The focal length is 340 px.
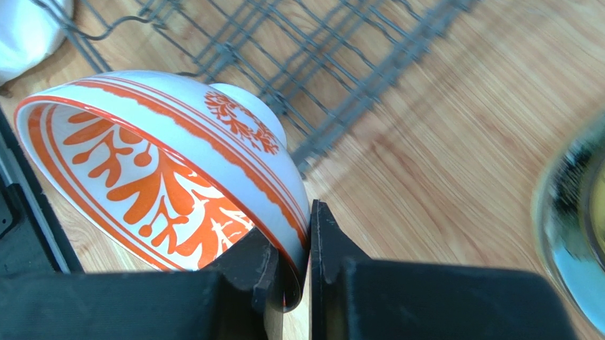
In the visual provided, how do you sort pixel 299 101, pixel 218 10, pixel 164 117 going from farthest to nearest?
pixel 218 10 → pixel 299 101 → pixel 164 117

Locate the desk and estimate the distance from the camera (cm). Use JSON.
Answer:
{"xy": [439, 138], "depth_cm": 30.1}

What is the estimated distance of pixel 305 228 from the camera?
0.105 metres

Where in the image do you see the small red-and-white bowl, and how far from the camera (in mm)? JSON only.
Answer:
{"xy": [160, 162], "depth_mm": 158}

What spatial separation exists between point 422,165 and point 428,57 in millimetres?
98

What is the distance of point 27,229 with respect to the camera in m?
0.428

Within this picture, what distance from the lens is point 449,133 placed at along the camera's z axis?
0.981 feet

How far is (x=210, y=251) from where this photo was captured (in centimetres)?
16.5

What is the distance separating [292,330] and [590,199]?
10.40 inches

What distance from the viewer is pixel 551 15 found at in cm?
28.2

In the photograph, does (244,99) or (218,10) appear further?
(218,10)

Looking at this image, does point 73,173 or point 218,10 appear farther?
point 218,10

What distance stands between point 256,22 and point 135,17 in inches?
6.33

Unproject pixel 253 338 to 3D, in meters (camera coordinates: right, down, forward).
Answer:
(-0.009, 0.030, 0.061)

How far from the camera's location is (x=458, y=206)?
11.55 inches

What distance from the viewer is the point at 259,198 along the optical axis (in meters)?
0.090

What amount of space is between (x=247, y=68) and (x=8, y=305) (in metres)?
0.349

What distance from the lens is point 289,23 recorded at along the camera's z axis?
340 millimetres

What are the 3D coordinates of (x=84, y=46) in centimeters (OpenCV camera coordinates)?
(-28.0, -15.8, 43.0)
